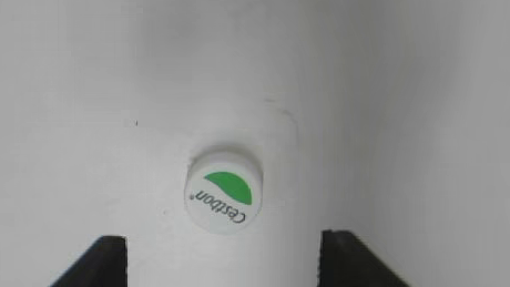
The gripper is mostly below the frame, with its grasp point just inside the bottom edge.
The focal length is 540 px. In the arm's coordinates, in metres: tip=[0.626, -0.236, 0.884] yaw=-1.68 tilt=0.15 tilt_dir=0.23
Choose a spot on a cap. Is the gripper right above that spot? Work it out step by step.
Cap: pixel (224, 194)
Where the gripper would land: (231, 166)
Gap right in the picture ≈ -0.003 m
Gap up in the picture ≈ -0.010 m
Picture right, in the arm's axes = (cos(yaw), sin(yaw)) = (cos(-1.68), sin(-1.68)) = (-0.109, -0.994)
Picture up, in the arm's axes = (-sin(yaw), cos(yaw)) = (0.994, -0.109)
Move = gap right × picture right + gap up × picture up = -0.003 × (-0.109, -0.994) + (-0.010) × (0.994, -0.109) = (-0.010, 0.004) m
Goal = tip + move = (0.626, -0.236) + (-0.010, 0.004) = (0.616, -0.232) m
Length of the move = √((-0.010)² + 0.004²) = 0.011 m
Lined up (within 0.02 m)? 0.011 < 0.02, so yes
